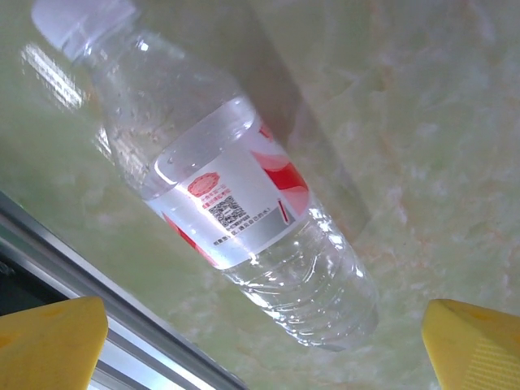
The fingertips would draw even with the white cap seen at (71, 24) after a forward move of 6 cm.
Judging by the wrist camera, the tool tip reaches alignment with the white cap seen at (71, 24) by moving up.
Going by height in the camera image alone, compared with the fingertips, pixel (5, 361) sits lower.
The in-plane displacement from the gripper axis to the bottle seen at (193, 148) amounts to 3 cm left and 3 cm up.
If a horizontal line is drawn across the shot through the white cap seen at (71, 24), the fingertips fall below it.
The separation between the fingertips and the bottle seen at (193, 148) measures 6 cm.
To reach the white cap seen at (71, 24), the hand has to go left.
